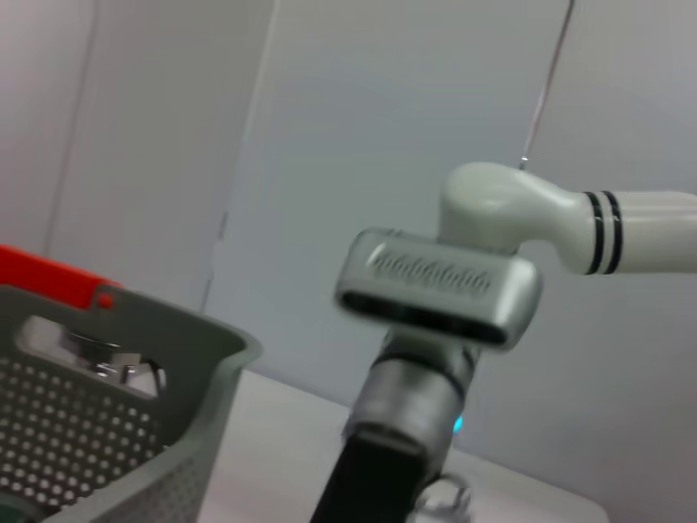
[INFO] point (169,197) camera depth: 792 millimetres
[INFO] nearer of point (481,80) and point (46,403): point (46,403)
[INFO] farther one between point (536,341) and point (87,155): point (536,341)
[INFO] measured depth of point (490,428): 881 millimetres
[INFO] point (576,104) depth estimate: 840 millimetres
